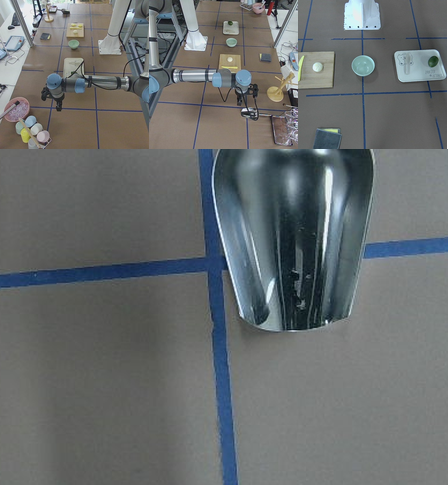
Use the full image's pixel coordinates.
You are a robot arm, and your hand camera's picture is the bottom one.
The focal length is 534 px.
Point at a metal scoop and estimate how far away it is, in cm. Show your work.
Pixel: (291, 210)
Endpoints: (215, 161), (373, 161)
Size in pixels = 373 − 215 = 158 px
Real size ≈ 9.3 cm
Depth = focal length × real size ÷ size in pixels = 534 × 9.3 ÷ 158 = 31.4 cm
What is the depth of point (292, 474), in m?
0.356
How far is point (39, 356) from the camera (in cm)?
37.6
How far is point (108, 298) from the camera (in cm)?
37.2
